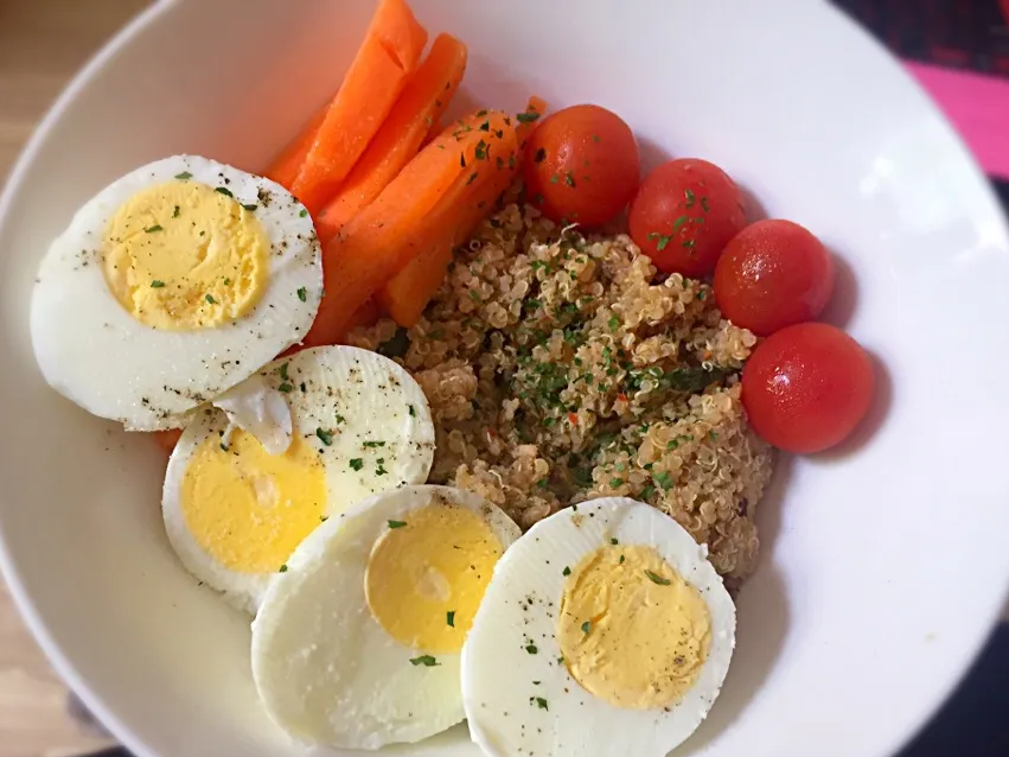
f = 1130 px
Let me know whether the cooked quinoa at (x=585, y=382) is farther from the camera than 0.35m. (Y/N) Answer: N.
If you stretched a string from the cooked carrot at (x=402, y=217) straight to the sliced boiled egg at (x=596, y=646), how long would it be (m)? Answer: Roughly 0.089m.
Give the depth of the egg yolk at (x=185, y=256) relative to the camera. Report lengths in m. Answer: Roughly 0.208m.
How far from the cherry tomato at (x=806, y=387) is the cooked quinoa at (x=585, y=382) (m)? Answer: Roughly 0.042m.
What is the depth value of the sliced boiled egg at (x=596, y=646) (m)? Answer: Roughly 0.202m.
